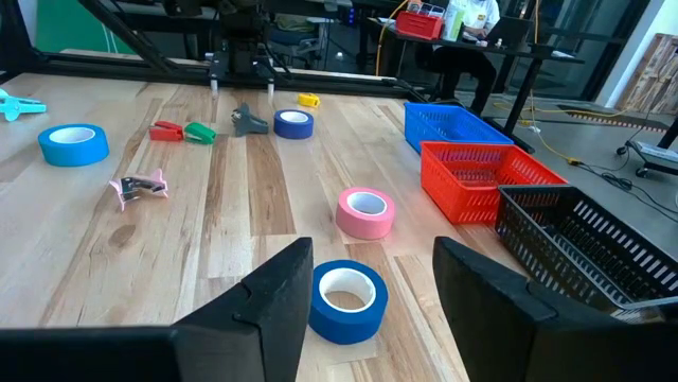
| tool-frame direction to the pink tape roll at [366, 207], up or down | down |
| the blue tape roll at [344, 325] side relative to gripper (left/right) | left |
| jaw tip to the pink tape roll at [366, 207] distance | 260 mm |
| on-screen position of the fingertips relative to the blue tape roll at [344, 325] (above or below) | above |
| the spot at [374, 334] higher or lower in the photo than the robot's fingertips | lower |
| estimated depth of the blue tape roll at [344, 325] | 238 mm |
